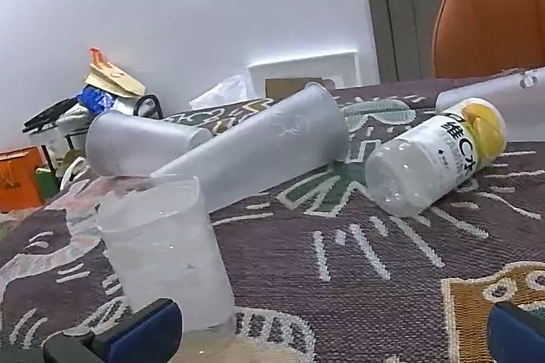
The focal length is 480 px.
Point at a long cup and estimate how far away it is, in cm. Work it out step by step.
Location: (297, 137)
Opposite edges: (236, 125), (271, 187)
Size in the image = √((271 - 236)² + (187 - 125)²) = 71 px
Physical size ≈ 6.8 cm
Distance = focal length × physical size / size in the image = 480 × 6.8 / 71 = 46.0 cm
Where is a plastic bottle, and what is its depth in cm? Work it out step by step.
Location: (415, 168)
Opposite edges: (415, 127), (457, 186)
Size in the image = √((457 - 415)² + (186 - 127)²) = 72 px
Physical size ≈ 5.8 cm
Distance = focal length × physical size / size in the image = 480 × 5.8 / 72 = 38.7 cm
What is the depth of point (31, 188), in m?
2.27
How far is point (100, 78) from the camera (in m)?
1.95
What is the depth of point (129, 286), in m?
0.25
